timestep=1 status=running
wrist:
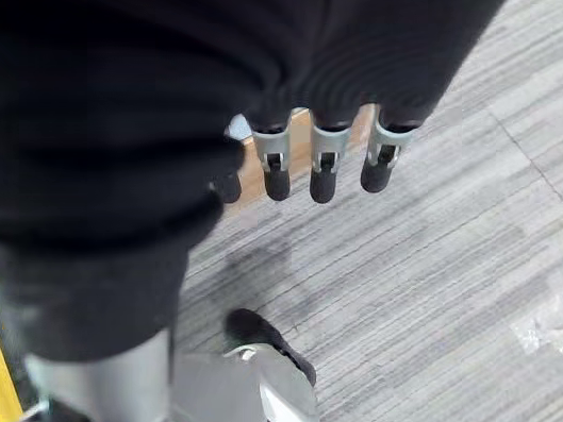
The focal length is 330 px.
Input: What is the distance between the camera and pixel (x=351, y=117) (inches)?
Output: 4.9 inches
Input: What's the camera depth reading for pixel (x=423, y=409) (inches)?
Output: 20.3 inches
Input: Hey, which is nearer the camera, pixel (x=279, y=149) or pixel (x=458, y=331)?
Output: pixel (x=279, y=149)
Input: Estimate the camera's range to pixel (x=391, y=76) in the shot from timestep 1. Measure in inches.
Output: 3.4 inches
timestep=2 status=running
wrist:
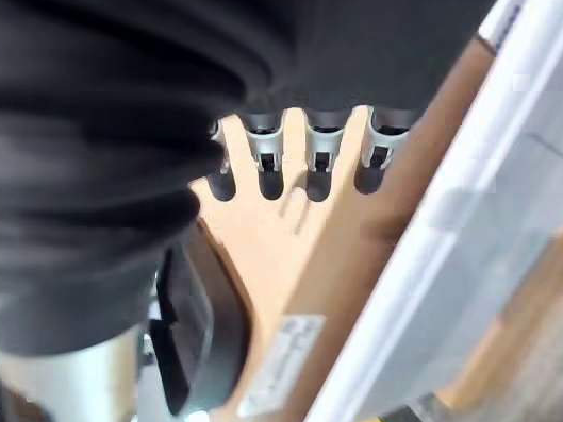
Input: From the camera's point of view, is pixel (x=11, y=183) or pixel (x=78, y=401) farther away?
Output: pixel (x=78, y=401)
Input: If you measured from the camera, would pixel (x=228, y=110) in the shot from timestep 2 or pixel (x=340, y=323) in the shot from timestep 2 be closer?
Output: pixel (x=228, y=110) in the shot from timestep 2
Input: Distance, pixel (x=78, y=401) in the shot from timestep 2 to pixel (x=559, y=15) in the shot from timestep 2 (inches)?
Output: 11.3 inches
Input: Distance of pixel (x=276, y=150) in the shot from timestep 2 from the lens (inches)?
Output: 6.2 inches
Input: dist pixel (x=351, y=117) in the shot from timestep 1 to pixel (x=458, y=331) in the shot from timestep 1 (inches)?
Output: 21.4 inches
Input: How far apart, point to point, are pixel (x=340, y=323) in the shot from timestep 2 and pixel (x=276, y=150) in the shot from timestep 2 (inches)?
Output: 7.0 inches
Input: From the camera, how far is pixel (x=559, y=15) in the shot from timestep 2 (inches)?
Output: 6.8 inches
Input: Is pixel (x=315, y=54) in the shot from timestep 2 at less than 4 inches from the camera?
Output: yes
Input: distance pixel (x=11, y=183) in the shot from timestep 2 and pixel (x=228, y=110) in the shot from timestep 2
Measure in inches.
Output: 1.5 inches
